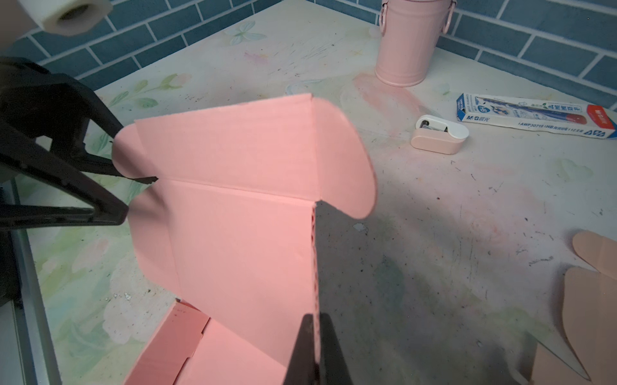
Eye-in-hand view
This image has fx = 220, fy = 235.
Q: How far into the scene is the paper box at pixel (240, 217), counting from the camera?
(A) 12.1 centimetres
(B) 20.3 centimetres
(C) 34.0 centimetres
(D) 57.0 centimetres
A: A
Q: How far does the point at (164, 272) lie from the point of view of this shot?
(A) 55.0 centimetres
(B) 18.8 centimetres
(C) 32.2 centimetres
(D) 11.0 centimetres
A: B
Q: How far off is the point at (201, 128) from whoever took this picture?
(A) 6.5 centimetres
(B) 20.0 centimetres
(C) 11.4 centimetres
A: C
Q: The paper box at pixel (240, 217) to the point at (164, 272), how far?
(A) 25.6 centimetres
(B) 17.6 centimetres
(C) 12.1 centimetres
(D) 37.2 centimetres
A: C
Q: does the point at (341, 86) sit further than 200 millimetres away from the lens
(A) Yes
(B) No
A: A
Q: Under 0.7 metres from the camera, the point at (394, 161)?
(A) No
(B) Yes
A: B
